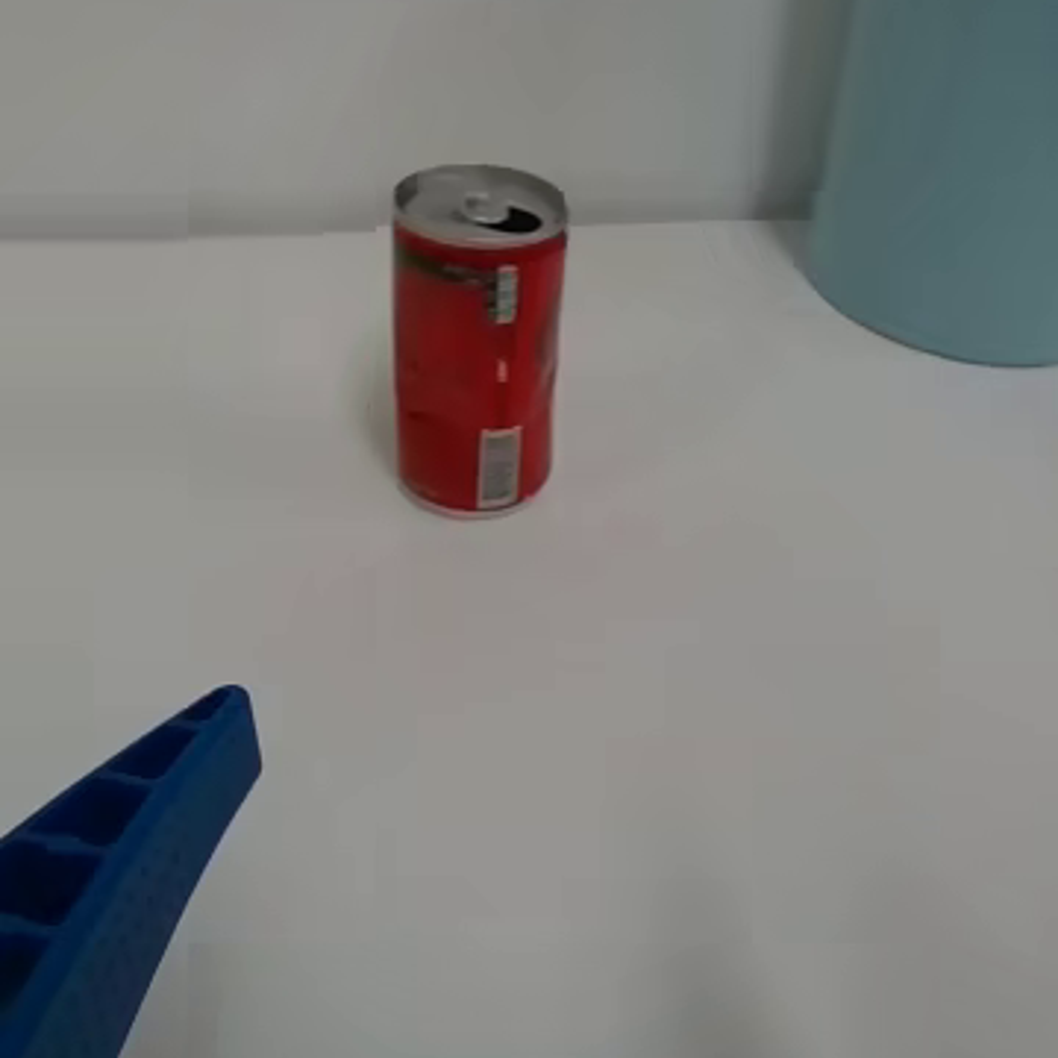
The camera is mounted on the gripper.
[request] In the real world, how wide is the aluminum can? Answer in a sentence.
[reply] The aluminum can is approximately 0.051 meters in width.
[request] How long would the aluminum can be if I held it up to a ruler? Answer in a sentence.
[reply] A ruler laid along the aluminum can would read about 0.110 meters.
[request] Estimate the camera's range to the aluminum can. Answer in a sentence.
[reply] Along the camera's viewing axis, the aluminum can is 0.339 meters out.
